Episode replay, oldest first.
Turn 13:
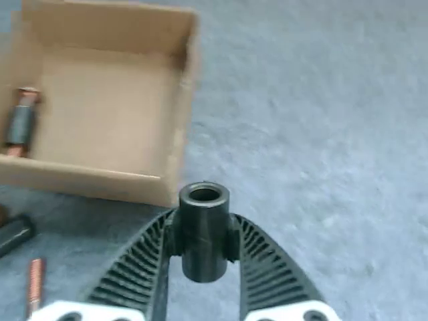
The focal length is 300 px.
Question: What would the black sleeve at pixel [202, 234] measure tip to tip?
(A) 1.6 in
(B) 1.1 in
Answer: (A)

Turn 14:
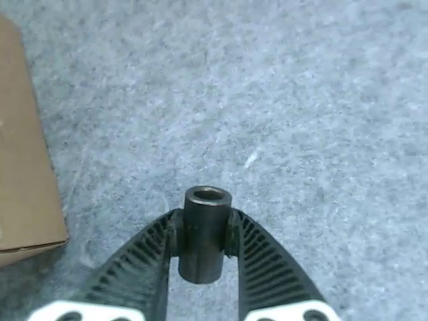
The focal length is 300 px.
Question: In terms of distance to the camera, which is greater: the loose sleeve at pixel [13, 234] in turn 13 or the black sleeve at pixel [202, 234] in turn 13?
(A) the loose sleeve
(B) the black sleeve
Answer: (A)

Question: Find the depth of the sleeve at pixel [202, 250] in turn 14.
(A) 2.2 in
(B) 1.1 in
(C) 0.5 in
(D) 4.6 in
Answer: (D)

